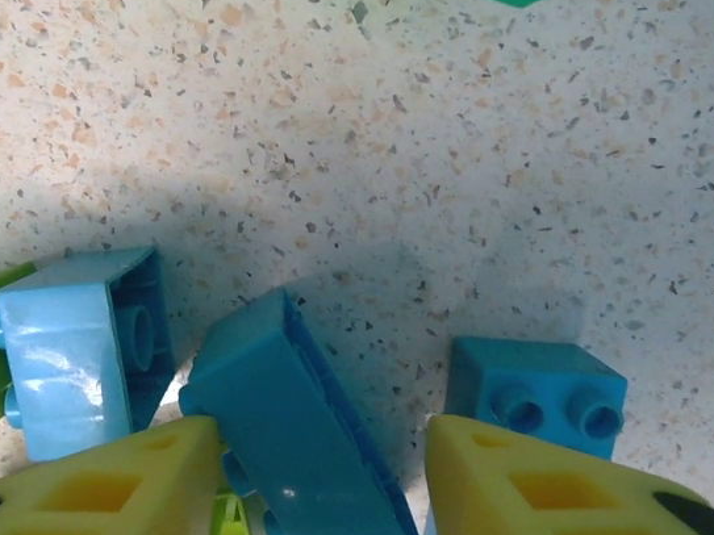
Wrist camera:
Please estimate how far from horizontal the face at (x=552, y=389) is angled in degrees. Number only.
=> 13
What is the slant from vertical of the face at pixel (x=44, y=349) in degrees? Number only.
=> 87
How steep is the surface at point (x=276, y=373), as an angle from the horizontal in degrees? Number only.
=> 5
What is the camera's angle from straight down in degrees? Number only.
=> 14
